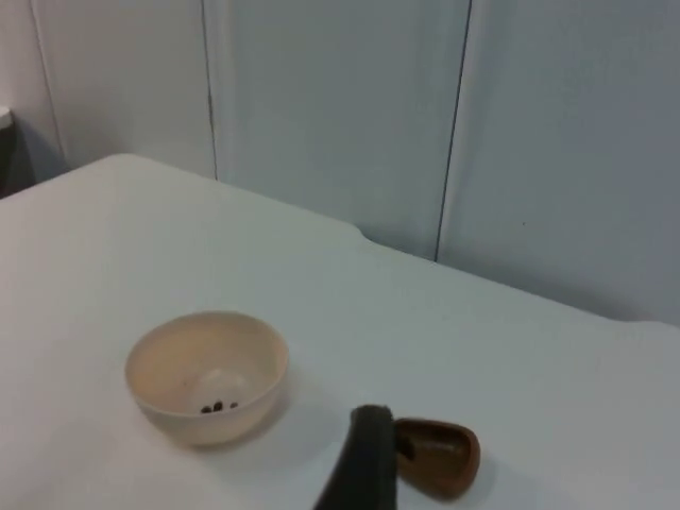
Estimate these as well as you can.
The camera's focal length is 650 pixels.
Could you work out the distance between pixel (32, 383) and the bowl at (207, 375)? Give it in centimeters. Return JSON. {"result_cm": 17.2}
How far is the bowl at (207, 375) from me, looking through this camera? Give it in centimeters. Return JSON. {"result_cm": 65.0}
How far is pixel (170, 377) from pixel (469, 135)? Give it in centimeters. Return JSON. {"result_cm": 44.7}
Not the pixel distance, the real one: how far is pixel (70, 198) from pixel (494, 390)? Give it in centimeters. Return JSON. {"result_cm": 69.7}
